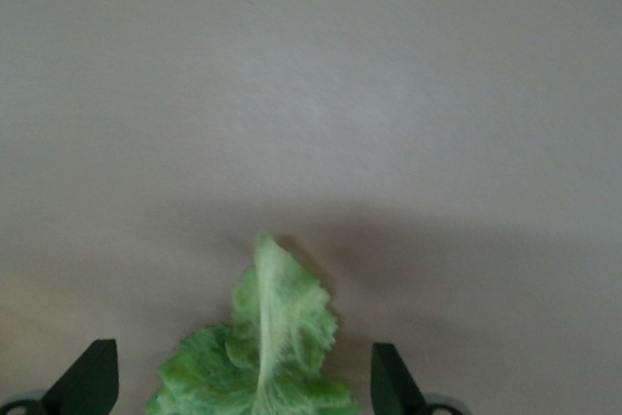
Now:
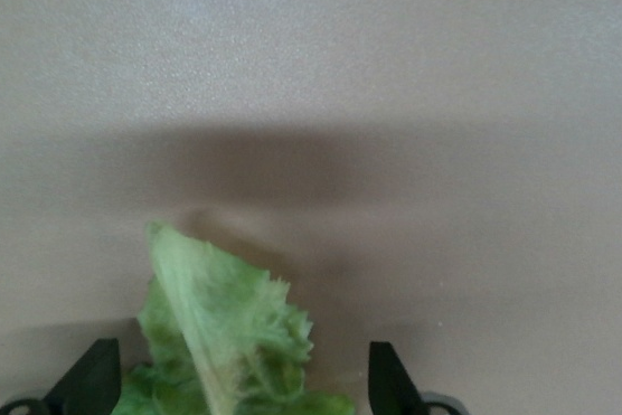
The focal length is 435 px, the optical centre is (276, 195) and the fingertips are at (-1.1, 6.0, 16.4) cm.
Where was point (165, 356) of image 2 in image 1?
[239, 320]
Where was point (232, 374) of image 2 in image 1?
[279, 340]
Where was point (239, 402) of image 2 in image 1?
[279, 362]
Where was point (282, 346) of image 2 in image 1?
[315, 333]
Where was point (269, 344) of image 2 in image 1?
[307, 329]
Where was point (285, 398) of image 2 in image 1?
[308, 368]
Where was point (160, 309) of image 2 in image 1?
[247, 288]
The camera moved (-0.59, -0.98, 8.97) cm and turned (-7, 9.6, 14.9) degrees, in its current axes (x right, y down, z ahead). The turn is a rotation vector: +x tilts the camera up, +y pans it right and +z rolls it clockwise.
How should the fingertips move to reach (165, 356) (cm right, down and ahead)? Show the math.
In image 1: (239, 320)
Lens distortion: small
Corrected for the turn = (239, 320) rotated by (7, -9.6, -14.9) degrees = (194, 281)
Shift in y = 281 - 356 = -75 px
Pixels from centre = 281 - 195 = 86 px
Depth = (focal length × move down - pixels from centre × move ahead) / shift = (435 × (-0.98) - 86 × 8.97) / (-75) = (-426.3 - 771.42) / (-75) = -1197.72 / (-75) = 16.0 cm
Right of the camera = (x - centre x) × depth / focal length = (165 - 276) × 16.0 / 435 = -4.1 cm
Down from the camera = (y - centre y) × depth / focal length = (356 - 195) × 16.0 / 435 = 5.9 cm
Offset = (right, down, depth) - fingertips = (-4.1, 5.9, 16.0) - (-1.1, 6.0, 16.4) = (-3.0, -0.1, -0.4) cm
Would the fingertips close on that exact spot? maybe
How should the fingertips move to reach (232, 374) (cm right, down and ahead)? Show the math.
In image 1: (279, 340)
Lens distortion: small
Corrected for the turn = (279, 340) rotated by (7, -9.6, -14.9) degrees = (237, 288)
Shift in y = 288 - 374 = -86 px
Pixels from centre = 288 - 195 = 93 px
Depth = (focal length × move down - pixels from centre × move ahead) / shift = (435 × (-0.98) - 93 × 8.97) / (-86) = (-426.3 - 834.21) / (-86) = -1260.51 / (-86) = 14.7 cm
Right of the camera = (x - centre x) × depth / focal length = (232 - 276) × 14.7 / 435 = -1.5 cm
Down from the camera = (y - centre y) × depth / focal length = (374 - 195) × 14.7 / 435 = 6.0 cm
Offset = (right, down, depth) - fingertips = (-1.5, 6.0, 14.7) - (-1.1, 6.0, 16.4) = (-0.4, 0.0, -1.7) cm
Would the fingertips close on that exact spot? yes
